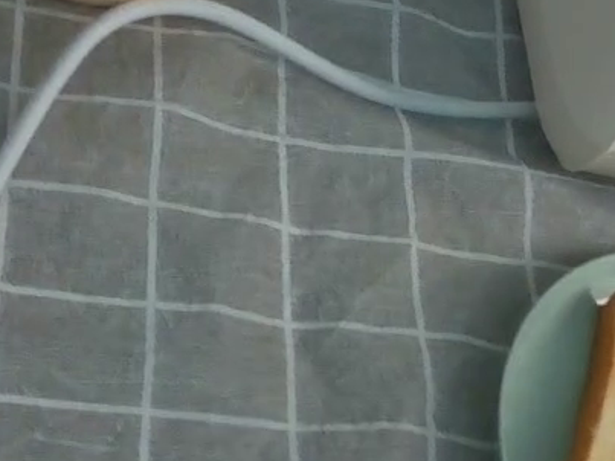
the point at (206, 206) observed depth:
47.2 cm
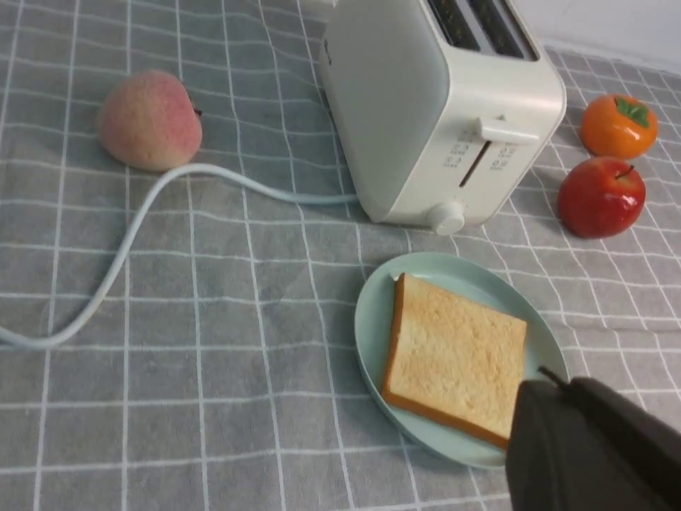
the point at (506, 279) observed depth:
57.3 cm
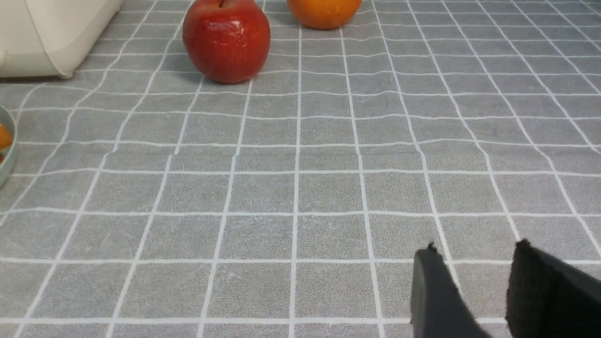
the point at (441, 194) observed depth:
31.4 cm
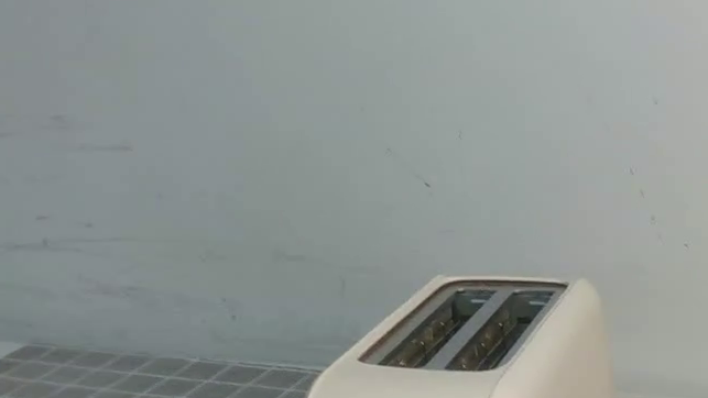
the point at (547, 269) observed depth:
86.8 cm
